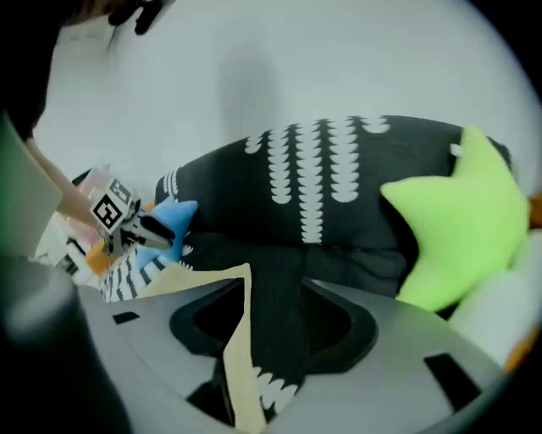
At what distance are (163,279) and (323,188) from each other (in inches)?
17.83

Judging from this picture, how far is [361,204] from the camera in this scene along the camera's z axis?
0.210 m

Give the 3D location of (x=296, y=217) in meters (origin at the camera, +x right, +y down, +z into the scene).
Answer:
(0.056, 0.002, 0.288)

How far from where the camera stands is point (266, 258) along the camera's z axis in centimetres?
28.5

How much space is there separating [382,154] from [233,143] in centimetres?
34.0

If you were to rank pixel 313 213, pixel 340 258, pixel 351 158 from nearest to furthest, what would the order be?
pixel 351 158, pixel 340 258, pixel 313 213

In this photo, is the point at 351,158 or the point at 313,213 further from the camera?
the point at 313,213

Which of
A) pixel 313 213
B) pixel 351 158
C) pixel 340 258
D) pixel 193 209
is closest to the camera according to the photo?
pixel 351 158

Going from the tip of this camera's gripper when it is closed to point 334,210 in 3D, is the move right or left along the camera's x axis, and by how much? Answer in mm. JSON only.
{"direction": "right", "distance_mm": 131}

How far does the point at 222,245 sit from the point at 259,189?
200 millimetres

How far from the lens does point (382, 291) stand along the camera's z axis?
144 millimetres

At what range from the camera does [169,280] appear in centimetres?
22.7

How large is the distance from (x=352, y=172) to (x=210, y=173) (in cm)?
38.7

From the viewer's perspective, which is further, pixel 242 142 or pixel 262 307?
pixel 242 142

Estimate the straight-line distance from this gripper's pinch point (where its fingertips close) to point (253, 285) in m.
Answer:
0.152

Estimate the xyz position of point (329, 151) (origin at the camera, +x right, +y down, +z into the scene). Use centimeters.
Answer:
(10.4, -11.9, 20.8)

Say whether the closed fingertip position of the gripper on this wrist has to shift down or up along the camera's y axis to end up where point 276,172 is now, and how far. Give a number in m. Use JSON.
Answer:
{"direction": "up", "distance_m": 0.149}

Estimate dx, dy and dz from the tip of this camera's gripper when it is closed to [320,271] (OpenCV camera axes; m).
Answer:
(0.096, 0.048, 0.109)

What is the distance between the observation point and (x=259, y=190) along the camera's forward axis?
1.014ft

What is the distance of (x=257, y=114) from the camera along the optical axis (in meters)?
0.286

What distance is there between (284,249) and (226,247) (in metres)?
0.174

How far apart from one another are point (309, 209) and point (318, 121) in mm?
178

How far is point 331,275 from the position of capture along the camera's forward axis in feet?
0.659

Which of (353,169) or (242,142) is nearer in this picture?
(353,169)

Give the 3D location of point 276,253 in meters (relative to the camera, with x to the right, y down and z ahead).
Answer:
(0.010, 0.086, 0.292)

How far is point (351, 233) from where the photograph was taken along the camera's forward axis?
0.239m

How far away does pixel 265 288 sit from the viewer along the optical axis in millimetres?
219
